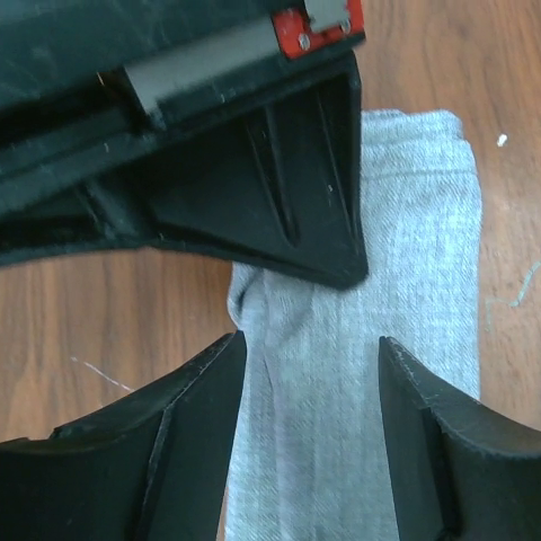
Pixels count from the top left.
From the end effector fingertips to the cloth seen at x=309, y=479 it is 5 centimetres.
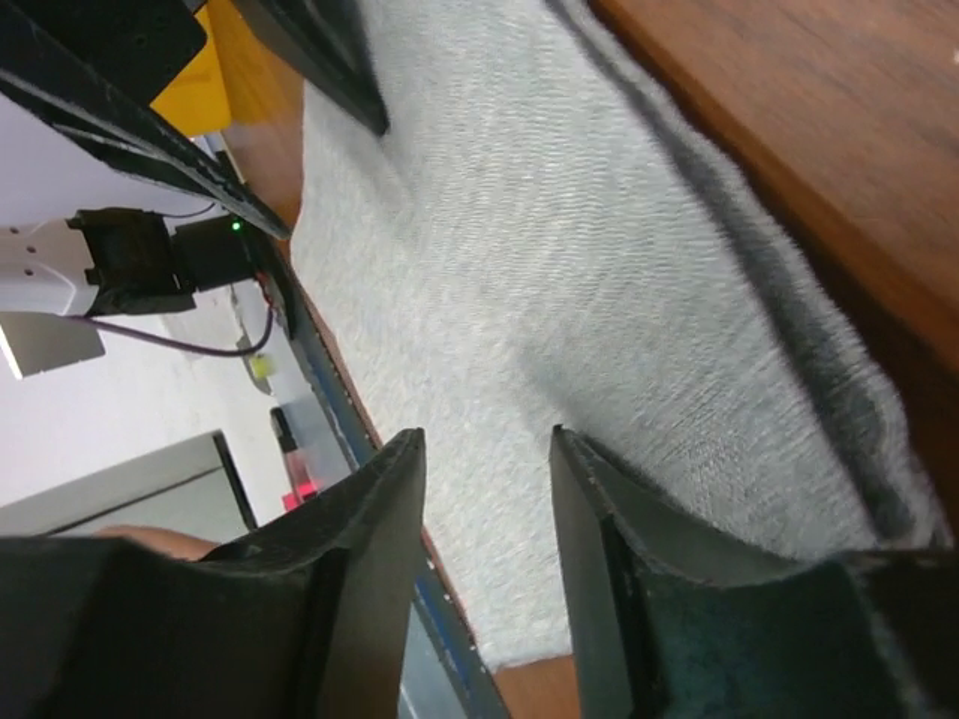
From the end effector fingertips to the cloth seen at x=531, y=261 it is 5 centimetres.
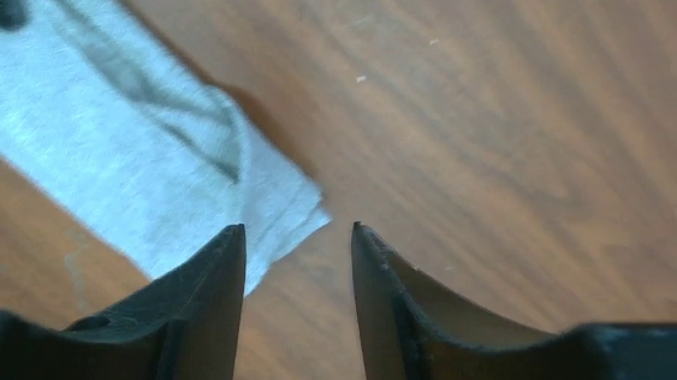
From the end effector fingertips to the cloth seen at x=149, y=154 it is 9 centimetres.
